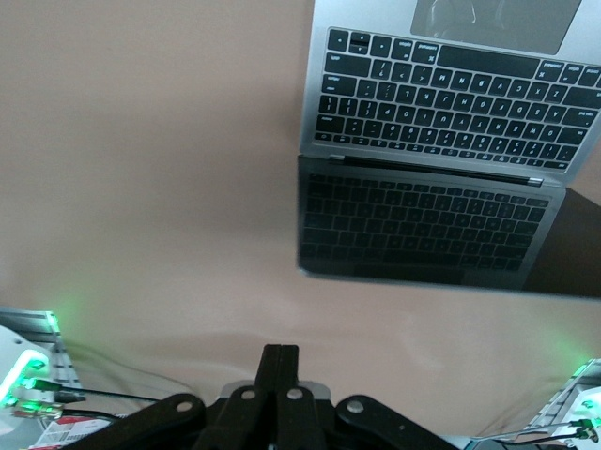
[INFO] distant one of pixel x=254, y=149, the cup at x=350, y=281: can't see any cup
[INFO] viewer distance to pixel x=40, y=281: 0.472 metres
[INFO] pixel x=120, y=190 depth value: 0.399 metres
